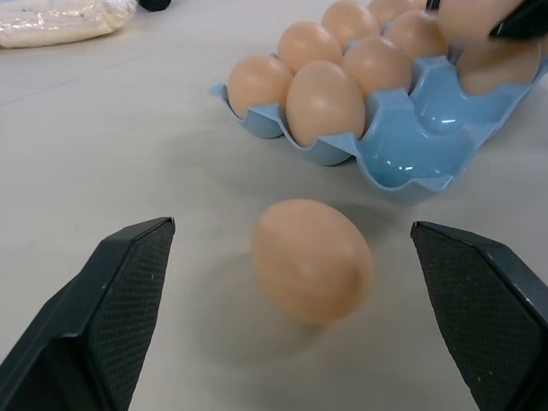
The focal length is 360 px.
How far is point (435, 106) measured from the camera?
0.666ft

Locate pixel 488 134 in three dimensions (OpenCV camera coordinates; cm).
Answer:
(9.9, -3.3, 16.3)

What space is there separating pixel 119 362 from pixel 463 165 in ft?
0.52

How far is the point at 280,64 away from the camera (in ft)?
0.64

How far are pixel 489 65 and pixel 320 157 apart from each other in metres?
0.11

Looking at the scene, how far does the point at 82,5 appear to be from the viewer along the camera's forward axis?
36.8 centimetres

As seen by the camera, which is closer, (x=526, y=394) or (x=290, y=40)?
(x=526, y=394)

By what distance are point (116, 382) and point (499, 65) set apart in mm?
226

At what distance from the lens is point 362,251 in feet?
0.37

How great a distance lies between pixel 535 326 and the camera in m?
0.06

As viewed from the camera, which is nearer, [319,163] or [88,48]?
[319,163]

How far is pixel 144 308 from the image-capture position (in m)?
0.08

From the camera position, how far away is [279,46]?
222 mm

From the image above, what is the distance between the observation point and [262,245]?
4.79 inches

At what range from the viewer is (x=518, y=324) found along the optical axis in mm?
62

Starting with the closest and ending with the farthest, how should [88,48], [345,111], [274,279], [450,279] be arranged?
[450,279] < [274,279] < [345,111] < [88,48]

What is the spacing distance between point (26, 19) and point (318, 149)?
379 mm

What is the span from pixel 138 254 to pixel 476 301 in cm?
7.1

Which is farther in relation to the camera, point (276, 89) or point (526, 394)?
point (276, 89)

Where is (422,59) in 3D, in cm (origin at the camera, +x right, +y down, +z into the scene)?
(8.8, -8.7, 21.1)

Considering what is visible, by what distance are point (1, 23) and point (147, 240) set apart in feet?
1.41

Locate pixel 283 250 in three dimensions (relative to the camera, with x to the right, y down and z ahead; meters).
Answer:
(0.003, 0.015, 0.114)

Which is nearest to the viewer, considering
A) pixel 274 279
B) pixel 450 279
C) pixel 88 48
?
pixel 450 279
